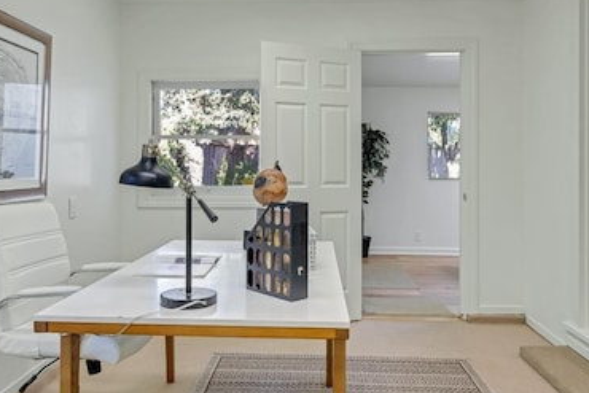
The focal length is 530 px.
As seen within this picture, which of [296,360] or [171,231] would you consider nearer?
[296,360]

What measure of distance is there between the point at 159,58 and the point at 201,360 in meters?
2.23

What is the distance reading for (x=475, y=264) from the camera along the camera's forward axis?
401 cm

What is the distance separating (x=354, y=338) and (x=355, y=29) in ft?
7.27

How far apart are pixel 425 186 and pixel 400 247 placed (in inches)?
34.1

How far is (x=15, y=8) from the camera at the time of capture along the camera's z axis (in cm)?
252

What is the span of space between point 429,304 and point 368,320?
0.76 meters

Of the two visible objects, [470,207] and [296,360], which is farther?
[470,207]

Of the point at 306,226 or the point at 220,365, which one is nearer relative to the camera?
the point at 306,226

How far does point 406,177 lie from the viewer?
7092mm

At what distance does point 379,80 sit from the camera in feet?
21.6

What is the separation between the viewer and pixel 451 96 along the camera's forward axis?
23.0ft

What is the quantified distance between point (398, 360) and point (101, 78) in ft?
8.76

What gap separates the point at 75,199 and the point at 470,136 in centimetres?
278

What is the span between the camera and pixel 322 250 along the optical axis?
2.59 metres

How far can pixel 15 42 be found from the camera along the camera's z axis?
97.5 inches

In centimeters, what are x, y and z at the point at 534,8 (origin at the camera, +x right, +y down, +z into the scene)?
(168, -132, 370)

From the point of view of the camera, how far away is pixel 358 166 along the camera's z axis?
13.1 ft

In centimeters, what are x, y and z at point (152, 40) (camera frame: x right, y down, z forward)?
(-109, -119, 400)

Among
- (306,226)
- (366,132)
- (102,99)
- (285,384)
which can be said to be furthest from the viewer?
(366,132)

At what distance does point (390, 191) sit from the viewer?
711 cm

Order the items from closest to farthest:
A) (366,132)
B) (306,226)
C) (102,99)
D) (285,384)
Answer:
1. (306,226)
2. (285,384)
3. (102,99)
4. (366,132)

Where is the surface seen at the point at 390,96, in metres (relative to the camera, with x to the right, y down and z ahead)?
(1.28, -1.34, 7.05)
